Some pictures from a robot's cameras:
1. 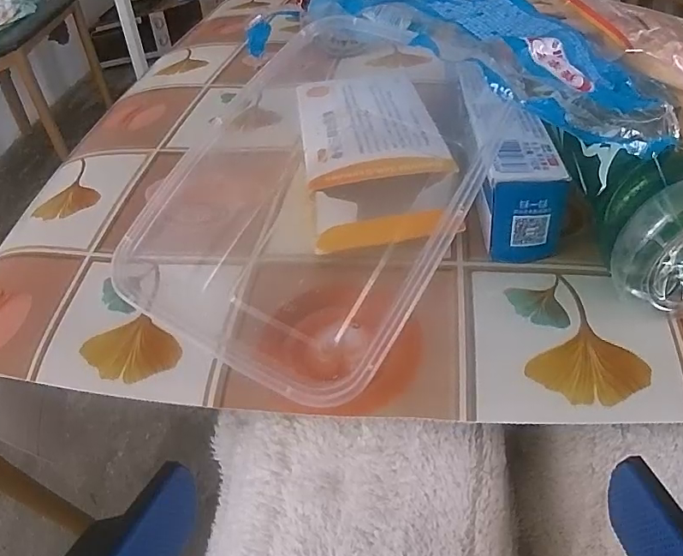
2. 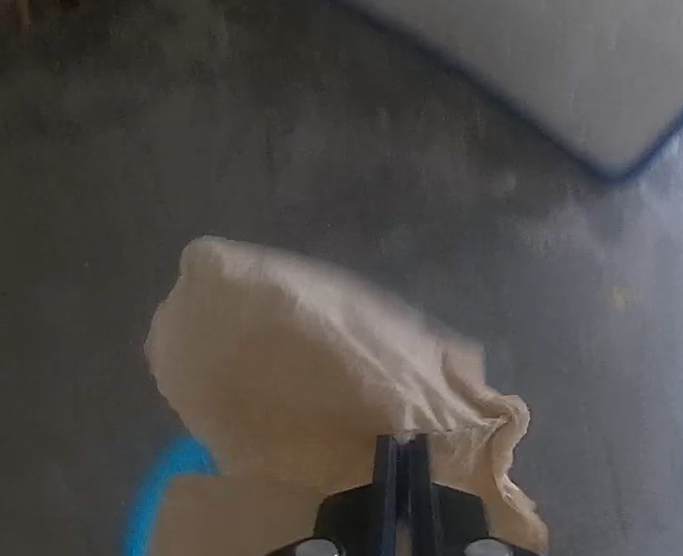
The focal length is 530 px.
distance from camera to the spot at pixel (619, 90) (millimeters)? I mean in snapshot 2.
846

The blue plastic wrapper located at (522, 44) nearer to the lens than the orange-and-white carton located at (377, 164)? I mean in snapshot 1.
Yes.

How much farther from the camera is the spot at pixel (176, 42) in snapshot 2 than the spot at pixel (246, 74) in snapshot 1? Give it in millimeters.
476

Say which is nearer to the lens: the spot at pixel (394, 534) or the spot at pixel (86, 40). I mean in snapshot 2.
spot at pixel (394, 534)

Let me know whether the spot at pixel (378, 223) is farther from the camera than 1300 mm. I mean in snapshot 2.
No.

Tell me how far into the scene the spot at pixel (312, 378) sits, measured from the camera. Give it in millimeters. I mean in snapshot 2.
138

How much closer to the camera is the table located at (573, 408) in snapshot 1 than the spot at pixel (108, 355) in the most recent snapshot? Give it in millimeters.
373

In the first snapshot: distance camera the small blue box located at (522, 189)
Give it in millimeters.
207

